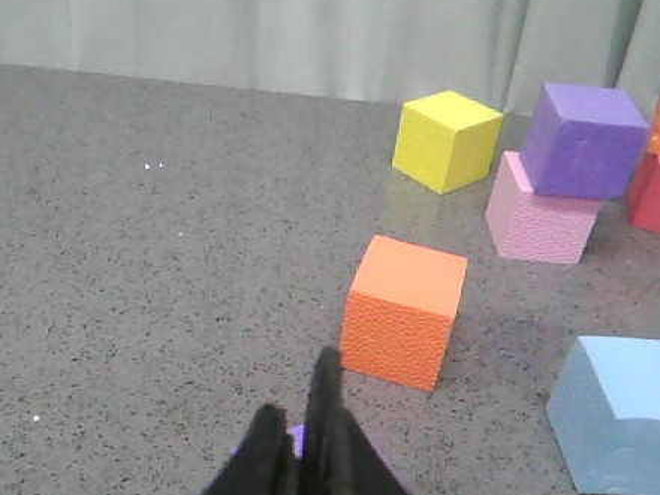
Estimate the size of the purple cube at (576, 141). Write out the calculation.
Physical size ≈ 7.8 cm
Opposite edges: (527, 137), (645, 147)
Size in the image = √((645 - 527)² + (147 - 137)²) = 118 px
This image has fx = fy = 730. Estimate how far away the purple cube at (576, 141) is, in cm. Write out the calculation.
Depth = focal length · physical size / size in the image = 730 · 7.8 / 118 = 48.3 cm
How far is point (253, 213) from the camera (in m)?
0.57
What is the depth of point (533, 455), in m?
0.40
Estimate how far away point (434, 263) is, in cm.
43.0
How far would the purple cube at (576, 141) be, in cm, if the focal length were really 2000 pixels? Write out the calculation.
Depth = focal length · physical size / size in the image = 2000 · 7.8 / 118 = 132.2 cm
